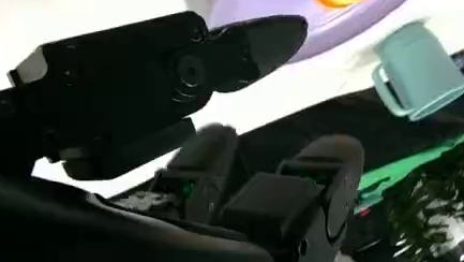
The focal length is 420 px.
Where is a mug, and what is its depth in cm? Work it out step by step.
Location: (421, 70)
Opposite edges: (381, 98), (445, 51)
Apparent size = √((445 - 381)² + (98 - 51)²) = 79 px
Physical size ≈ 9.2 cm
Depth = focal length · physical size / apparent size = 420 · 9.2 / 79 = 48.9 cm
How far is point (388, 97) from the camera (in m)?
0.48
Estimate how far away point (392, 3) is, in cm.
35.4
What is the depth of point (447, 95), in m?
0.47
